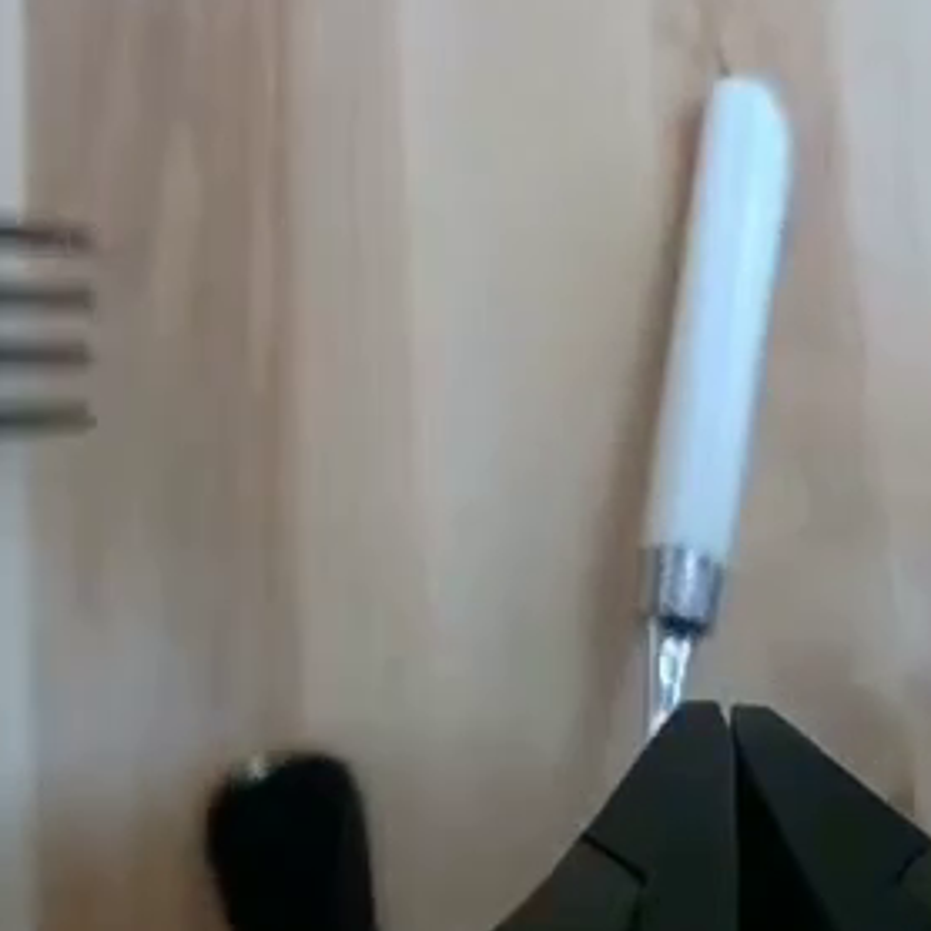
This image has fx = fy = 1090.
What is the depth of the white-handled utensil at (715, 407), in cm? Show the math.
Physical span ~ 1.4 cm
Opposite edges: (663, 399), (755, 414)
Span in the image = sqrt((755 - 663)**2 + (414 - 399)**2) = 93 px
Distance = focal length * physical span / span in the image = 1090 * 1.4 / 93 = 16.4 cm
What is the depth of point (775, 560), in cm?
16.6
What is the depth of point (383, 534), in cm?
12.8
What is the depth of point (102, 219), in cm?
11.3
